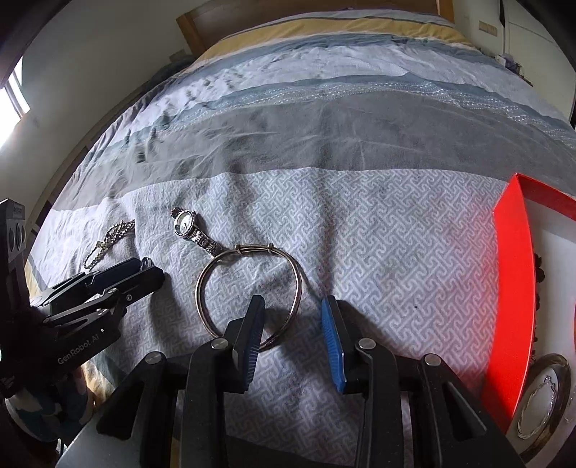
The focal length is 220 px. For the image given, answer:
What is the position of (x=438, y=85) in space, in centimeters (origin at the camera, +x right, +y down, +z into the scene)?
(21.3, -23.5, 20.8)

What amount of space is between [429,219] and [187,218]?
0.177 m

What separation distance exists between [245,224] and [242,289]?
0.151ft

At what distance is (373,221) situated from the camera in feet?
0.406

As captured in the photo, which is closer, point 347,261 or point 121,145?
point 347,261

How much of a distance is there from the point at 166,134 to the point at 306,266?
0.365 metres

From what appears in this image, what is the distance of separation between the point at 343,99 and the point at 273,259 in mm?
209

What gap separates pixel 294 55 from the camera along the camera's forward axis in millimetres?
423

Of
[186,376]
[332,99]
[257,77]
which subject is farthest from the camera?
[257,77]

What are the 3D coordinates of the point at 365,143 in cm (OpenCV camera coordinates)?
(5.8, -8.2, 16.0)

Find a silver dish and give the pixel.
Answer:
[543,396]

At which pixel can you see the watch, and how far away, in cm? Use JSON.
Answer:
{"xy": [187, 224], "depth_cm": 16.4}

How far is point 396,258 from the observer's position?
109mm

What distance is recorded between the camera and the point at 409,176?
132 millimetres

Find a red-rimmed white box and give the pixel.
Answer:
(511, 295)

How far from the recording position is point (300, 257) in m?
0.126

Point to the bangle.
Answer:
(248, 288)

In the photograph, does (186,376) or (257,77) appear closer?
(186,376)

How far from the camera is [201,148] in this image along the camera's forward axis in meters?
0.221

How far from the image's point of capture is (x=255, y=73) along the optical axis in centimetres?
38.6

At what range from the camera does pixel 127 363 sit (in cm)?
11.2
